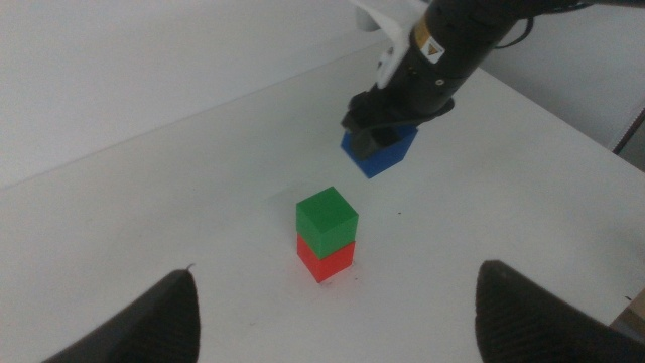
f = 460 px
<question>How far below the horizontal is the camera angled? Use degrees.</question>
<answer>49 deg.</answer>
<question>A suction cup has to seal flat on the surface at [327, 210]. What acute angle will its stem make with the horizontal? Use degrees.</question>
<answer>89 deg.</answer>
